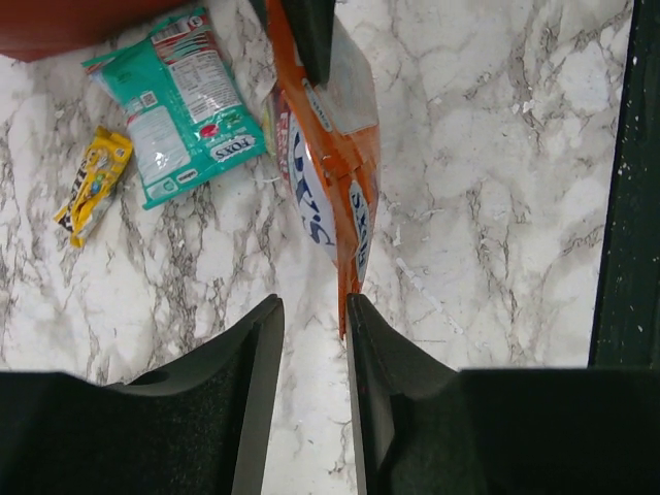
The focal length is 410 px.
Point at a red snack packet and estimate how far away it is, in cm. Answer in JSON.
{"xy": [322, 128], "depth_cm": 15.5}
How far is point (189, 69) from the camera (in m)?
0.377
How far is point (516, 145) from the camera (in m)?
0.355
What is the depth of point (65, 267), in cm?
45.0
